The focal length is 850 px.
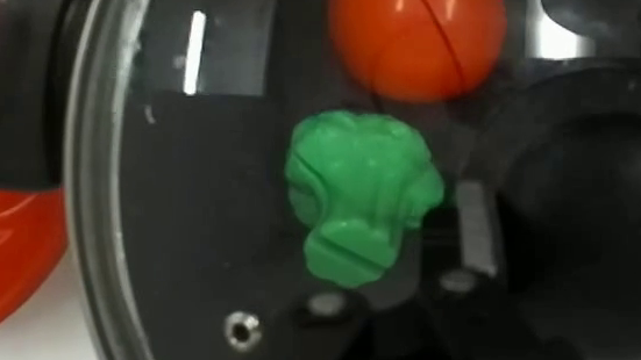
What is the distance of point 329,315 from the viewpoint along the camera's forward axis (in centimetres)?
11.5

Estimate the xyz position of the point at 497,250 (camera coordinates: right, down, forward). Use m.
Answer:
(0.028, 0.011, 0.135)

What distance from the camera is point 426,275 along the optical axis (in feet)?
0.440

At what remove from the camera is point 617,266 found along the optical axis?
5.99 inches

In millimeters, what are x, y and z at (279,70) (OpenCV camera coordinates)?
(-10, -29, 224)

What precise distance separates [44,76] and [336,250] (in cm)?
8.6

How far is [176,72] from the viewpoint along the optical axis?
22.5 cm

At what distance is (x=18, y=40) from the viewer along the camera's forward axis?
0.228m

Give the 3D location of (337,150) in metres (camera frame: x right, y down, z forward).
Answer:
(0.005, -0.008, 0.216)

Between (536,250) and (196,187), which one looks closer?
(536,250)

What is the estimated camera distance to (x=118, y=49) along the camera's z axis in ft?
0.730

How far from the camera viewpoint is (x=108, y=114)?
22.5cm

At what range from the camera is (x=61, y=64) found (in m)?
0.232

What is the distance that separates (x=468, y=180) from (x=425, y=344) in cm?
5.4

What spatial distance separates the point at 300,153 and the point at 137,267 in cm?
5.1

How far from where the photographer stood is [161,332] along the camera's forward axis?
0.755ft

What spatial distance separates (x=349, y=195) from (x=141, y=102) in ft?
0.191

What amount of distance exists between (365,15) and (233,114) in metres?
0.043

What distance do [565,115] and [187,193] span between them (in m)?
0.107
